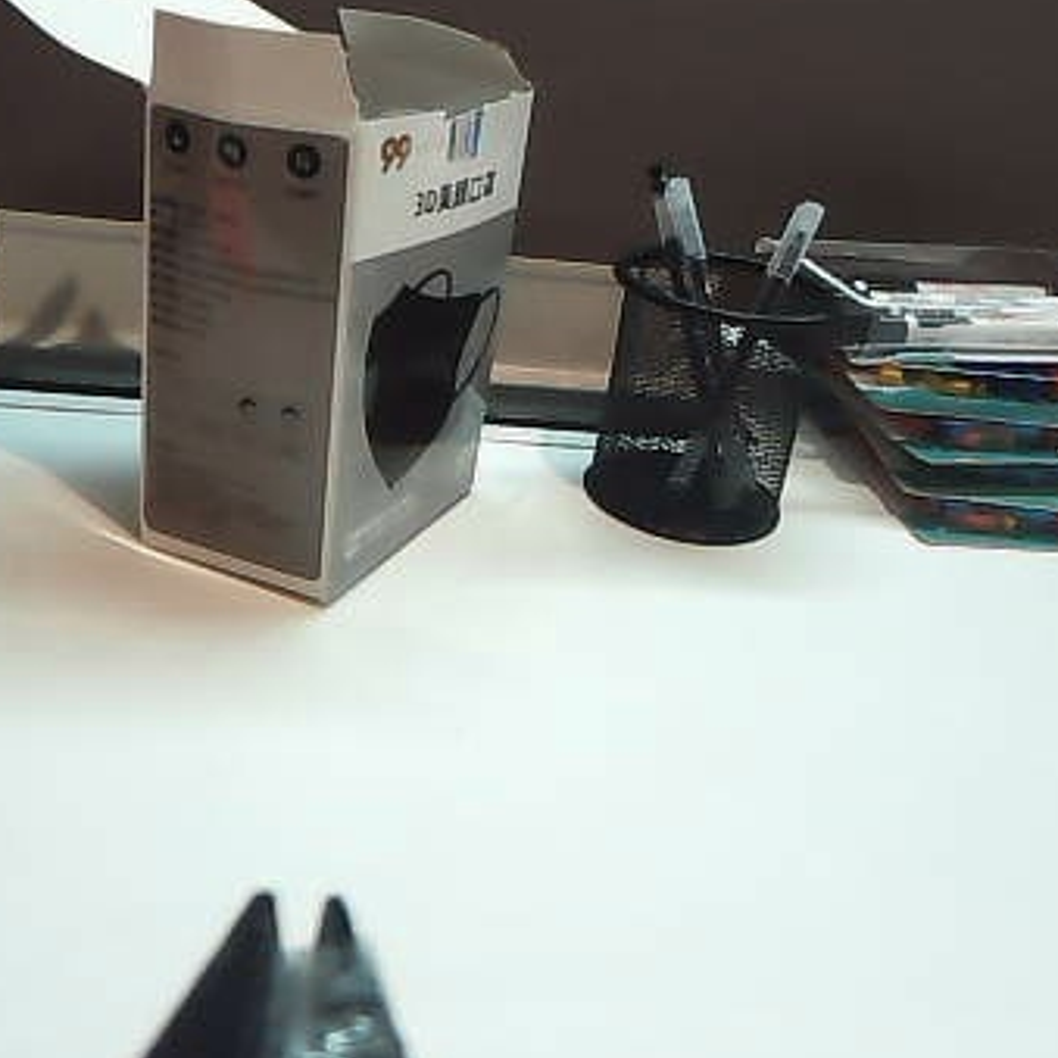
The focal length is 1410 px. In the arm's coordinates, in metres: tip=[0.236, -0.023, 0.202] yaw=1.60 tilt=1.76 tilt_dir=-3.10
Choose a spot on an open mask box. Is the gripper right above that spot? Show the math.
Open mask box: at (332, 332)
Where the gripper would land: below the image
Gap right in the image ≈ -0.022 m
Gap up in the image ≈ 0.358 m
Image right, in the arm's axes = (cos(yaw), sin(yaw)) = (cos(1.60), sin(1.60)) = (-0.029, 1.000)
Image up, in the arm's axes = (-sin(yaw), cos(yaw)) = (-1.000, -0.029)
Move = gap right × image right + gap up × image up = -0.022 × (-0.029, 1.000) + 0.358 × (-1.000, -0.029) = (-0.357, -0.032) m
New position = tip + move = (0.236, -0.023) + (-0.357, -0.032) = (-0.121, -0.055) m
Length of the move = √((-0.357)² + (-0.032)²) = 0.358 m
Lined up (within 0.02 m)? 0.358 ≥ 0.02, so no
